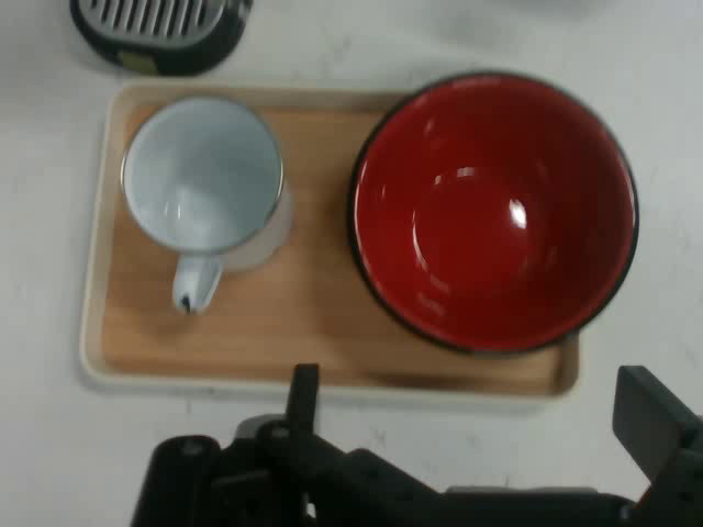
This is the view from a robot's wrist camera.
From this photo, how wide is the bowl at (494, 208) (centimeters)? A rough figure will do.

Around 16cm.

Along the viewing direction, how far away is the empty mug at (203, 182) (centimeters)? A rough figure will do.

Around 38cm.

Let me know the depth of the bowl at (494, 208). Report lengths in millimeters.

Around 419mm.

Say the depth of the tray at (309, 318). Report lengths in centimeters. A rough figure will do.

Around 42cm.

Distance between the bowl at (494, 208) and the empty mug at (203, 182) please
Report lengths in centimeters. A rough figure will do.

Around 18cm.

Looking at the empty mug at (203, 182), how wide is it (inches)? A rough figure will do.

Around 3in.

